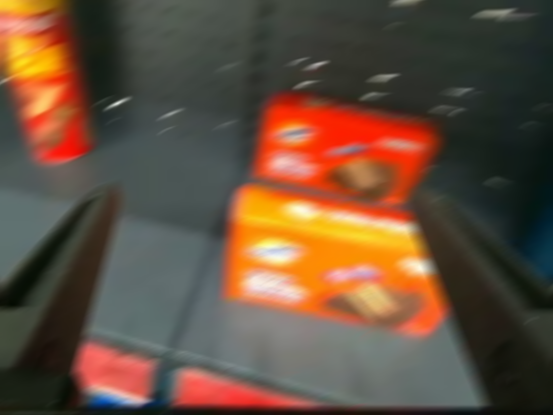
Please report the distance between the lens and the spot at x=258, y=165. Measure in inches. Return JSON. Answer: {"result_in": 19.0}
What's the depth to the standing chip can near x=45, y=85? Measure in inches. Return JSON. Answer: {"result_in": 15.0}
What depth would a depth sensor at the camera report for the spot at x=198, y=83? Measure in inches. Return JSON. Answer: {"result_in": 18.2}
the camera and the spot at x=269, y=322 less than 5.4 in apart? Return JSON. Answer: {"result": false}
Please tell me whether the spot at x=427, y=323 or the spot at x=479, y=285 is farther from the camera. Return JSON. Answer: {"result": "spot at x=427, y=323"}
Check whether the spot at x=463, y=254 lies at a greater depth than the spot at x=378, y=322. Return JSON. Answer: {"result": false}
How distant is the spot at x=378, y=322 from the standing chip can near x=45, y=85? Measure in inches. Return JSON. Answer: {"result_in": 16.1}
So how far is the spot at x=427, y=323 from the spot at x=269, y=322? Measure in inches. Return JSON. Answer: {"result_in": 5.2}
